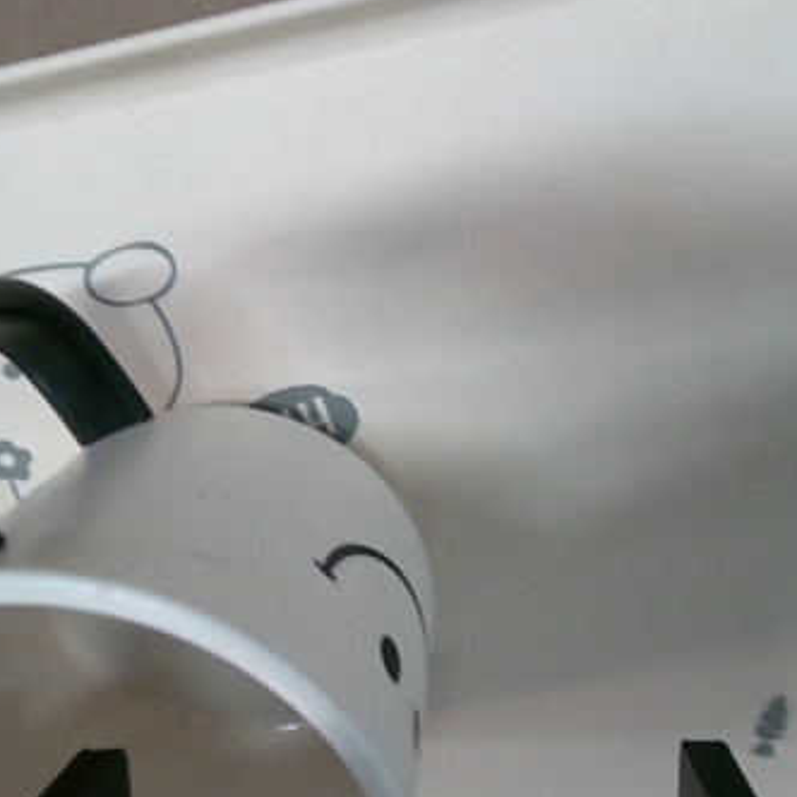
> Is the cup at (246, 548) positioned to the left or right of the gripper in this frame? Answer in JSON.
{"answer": "left"}
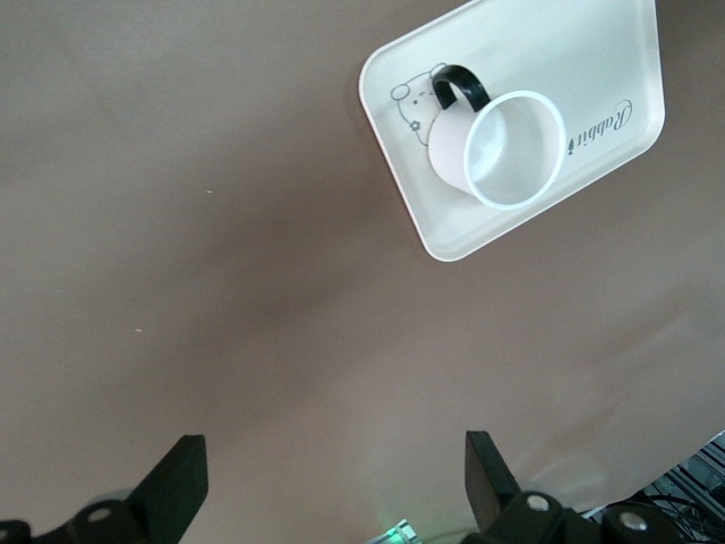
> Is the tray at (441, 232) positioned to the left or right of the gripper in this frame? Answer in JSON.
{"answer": "right"}
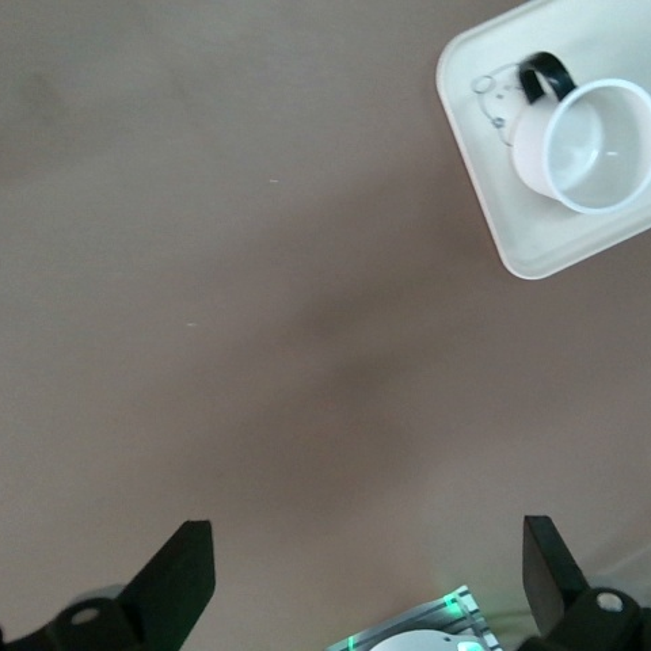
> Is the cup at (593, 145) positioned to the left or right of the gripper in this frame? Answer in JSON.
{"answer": "right"}
